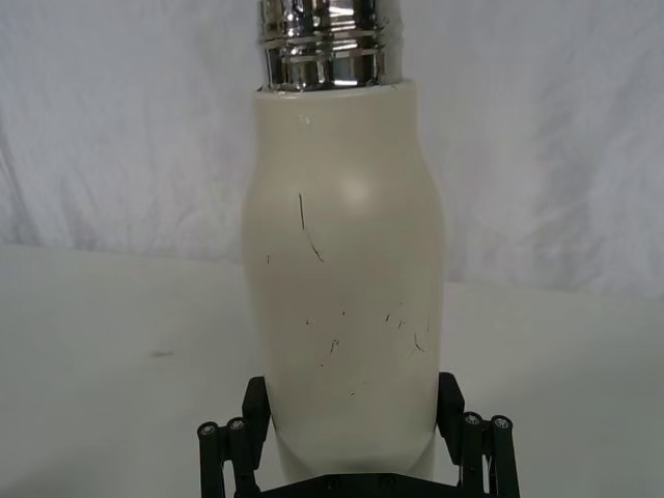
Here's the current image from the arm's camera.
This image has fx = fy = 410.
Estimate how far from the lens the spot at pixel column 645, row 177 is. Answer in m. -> Close to 0.392 metres.
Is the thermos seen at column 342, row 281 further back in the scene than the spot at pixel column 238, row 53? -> No.
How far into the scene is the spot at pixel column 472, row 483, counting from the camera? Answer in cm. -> About 13.3 centimetres.
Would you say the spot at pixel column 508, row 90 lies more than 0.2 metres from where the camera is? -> Yes.
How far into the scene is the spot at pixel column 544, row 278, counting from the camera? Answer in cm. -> Looks like 45.6 centimetres.
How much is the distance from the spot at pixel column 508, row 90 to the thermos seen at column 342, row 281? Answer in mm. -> I'd say 354 millimetres.
